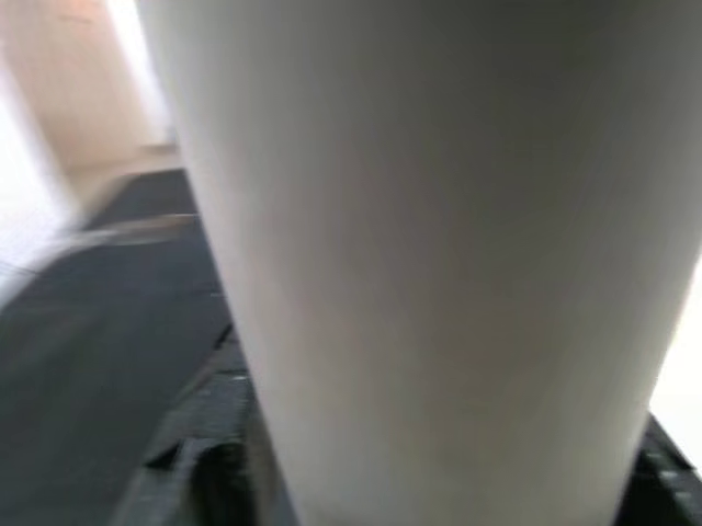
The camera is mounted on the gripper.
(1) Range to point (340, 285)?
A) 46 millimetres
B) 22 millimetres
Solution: A
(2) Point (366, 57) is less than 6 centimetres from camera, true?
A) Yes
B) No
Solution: A
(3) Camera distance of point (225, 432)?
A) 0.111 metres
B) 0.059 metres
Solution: B
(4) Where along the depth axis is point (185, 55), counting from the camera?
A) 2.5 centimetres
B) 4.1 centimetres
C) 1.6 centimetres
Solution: B
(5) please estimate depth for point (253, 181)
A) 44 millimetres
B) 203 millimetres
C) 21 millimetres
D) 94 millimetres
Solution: A
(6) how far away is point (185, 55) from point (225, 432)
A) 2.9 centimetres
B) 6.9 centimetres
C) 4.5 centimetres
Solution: C
